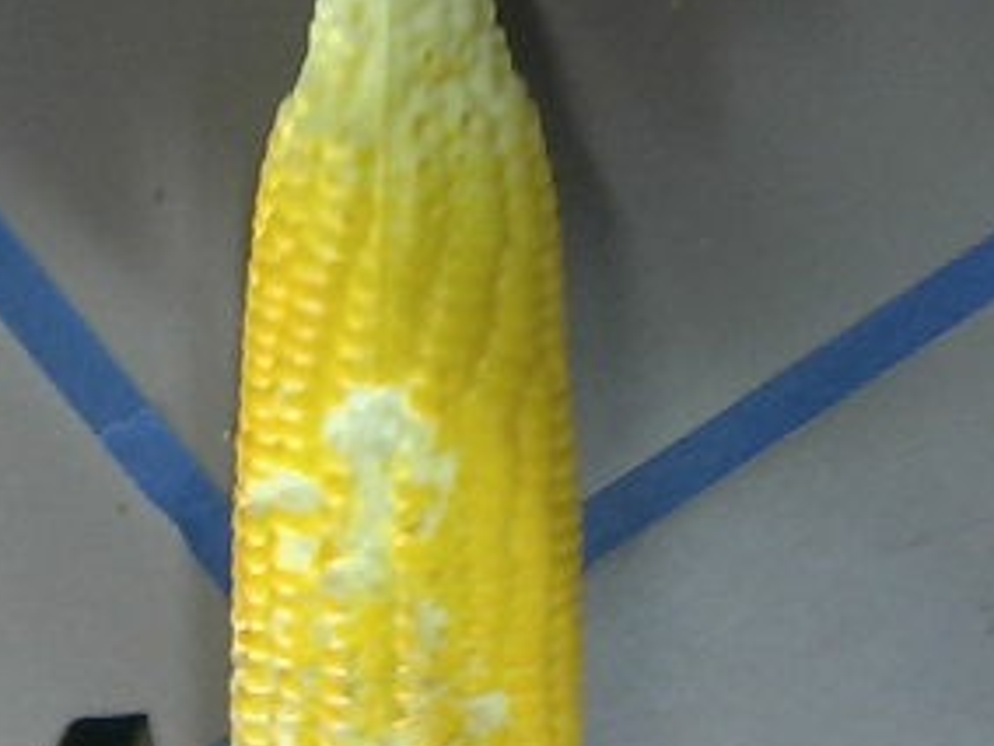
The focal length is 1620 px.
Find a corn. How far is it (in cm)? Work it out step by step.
Pixel: (407, 523)
Endpoints: (239, 429), (568, 429)
Apparent size = 568 - 239 = 329 px
Real size: about 4.6 cm
Depth = focal length * real size / apparent size = 1620 * 4.6 / 329 = 22.7 cm
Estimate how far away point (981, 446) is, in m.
0.271
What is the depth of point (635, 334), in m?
0.261
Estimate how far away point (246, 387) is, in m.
0.225
